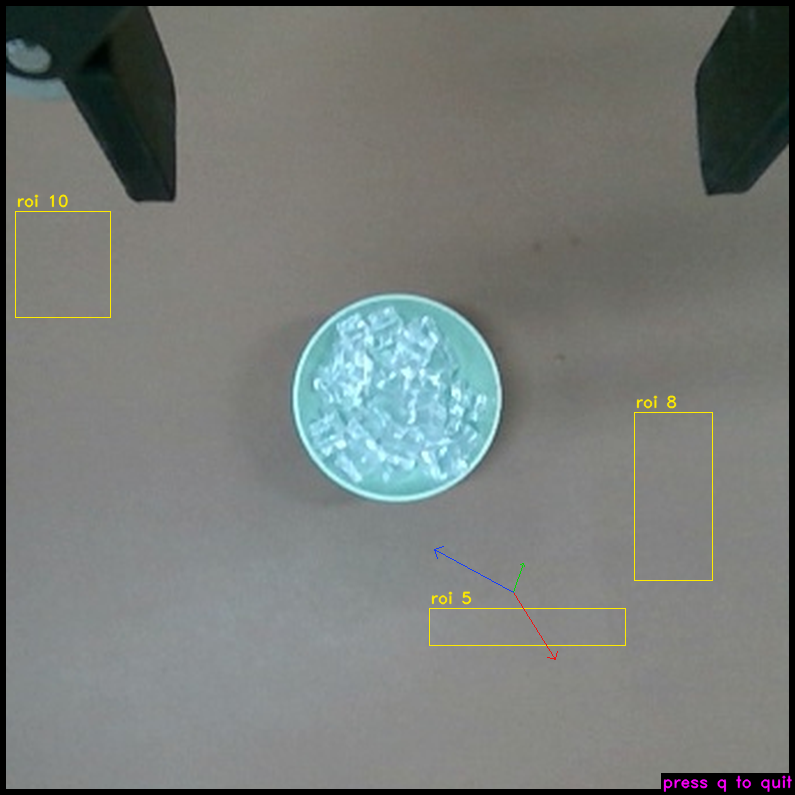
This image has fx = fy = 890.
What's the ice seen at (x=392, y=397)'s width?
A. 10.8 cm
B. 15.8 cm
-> A.
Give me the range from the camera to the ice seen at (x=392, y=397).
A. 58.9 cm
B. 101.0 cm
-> A.
